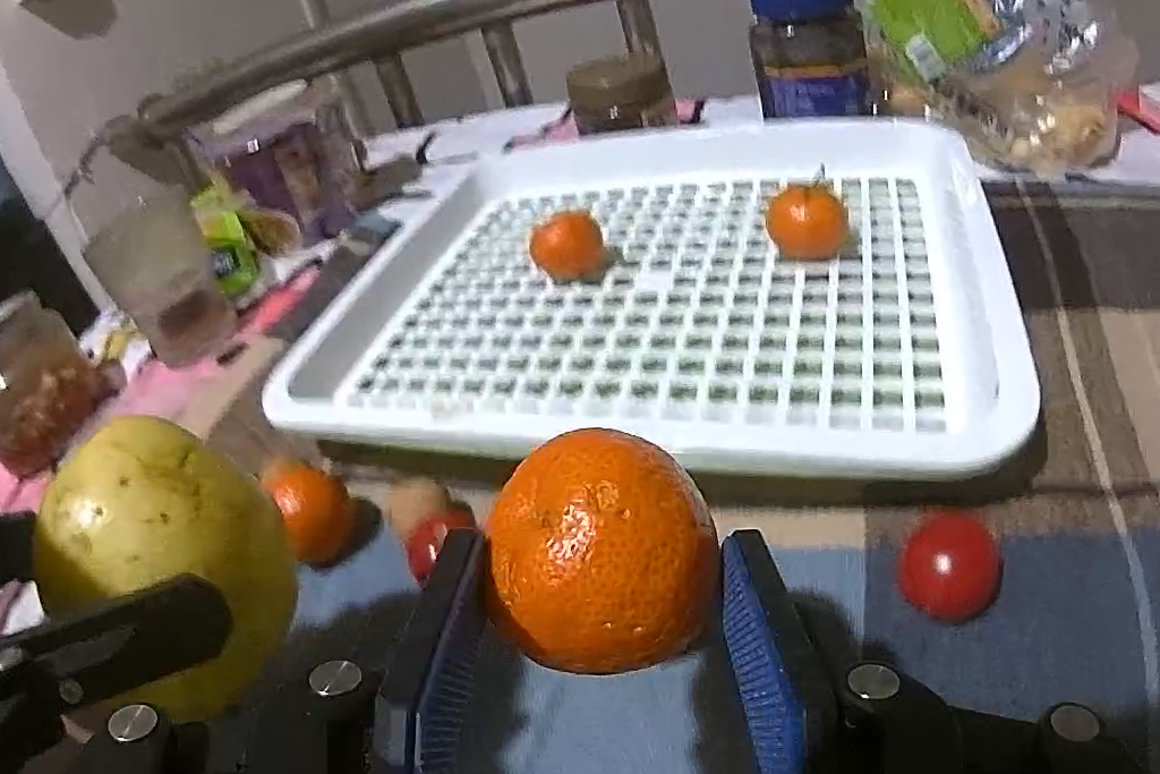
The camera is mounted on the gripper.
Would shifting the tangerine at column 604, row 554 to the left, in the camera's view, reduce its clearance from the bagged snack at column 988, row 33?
no

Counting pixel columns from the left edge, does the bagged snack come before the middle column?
no

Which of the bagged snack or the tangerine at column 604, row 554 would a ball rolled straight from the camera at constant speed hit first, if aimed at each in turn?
the tangerine

